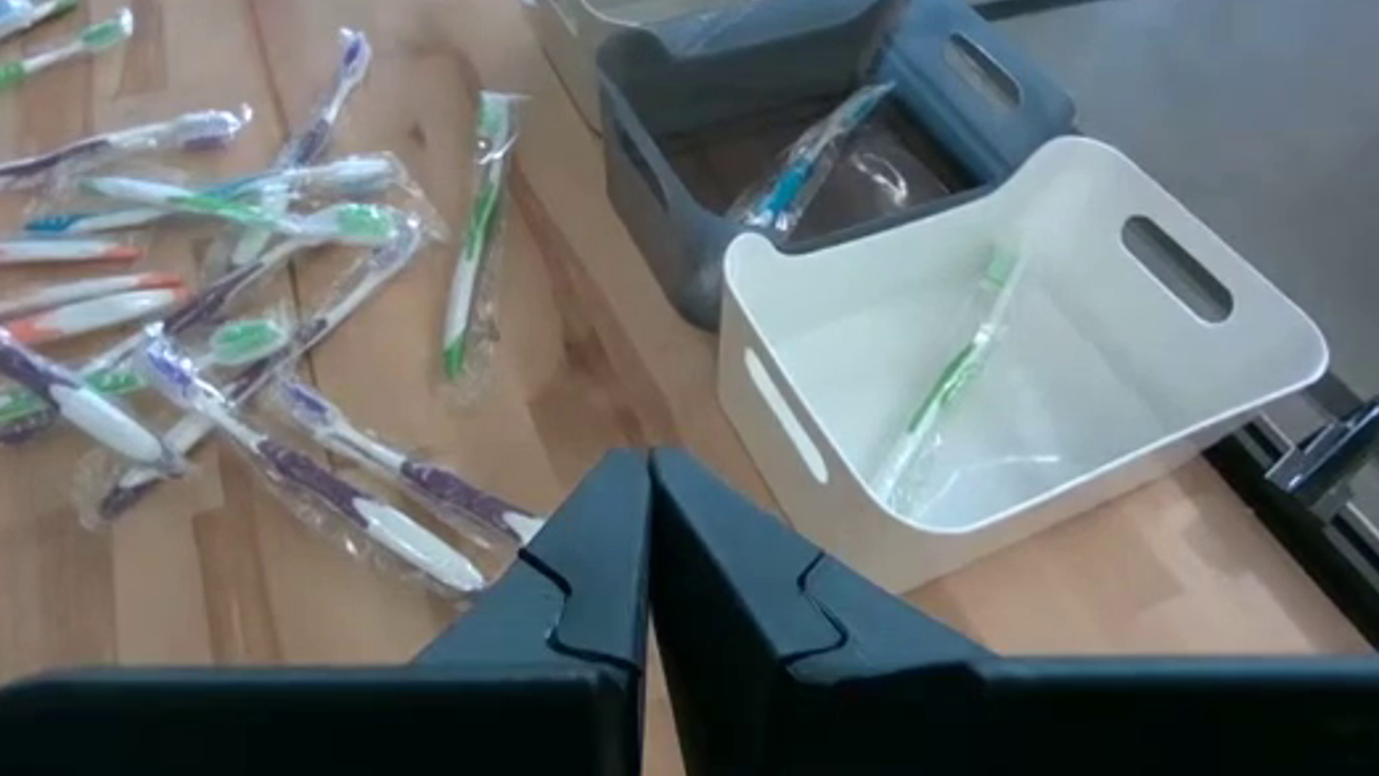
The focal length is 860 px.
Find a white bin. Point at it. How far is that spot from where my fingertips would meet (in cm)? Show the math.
Where the fingertips would meet: at (663, 489), depth ~ 10.9 cm
White bin: at (1118, 382), depth ~ 38.8 cm
Forward = object depth - fingertip depth = 38.8 - 10.9 = 27.9 cm
Right of the fingertips ~ 23.5 cm
Down from the fingertips ~ -0.1 cm
Total distance = sqrt(forward**2 + right**2 + down**2) = sqrt(27.9**2 + 23.5**2 + (-0.1)**2) = 36.5 cm
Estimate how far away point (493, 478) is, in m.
0.359
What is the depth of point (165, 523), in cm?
34.2
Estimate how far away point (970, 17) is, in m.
0.430
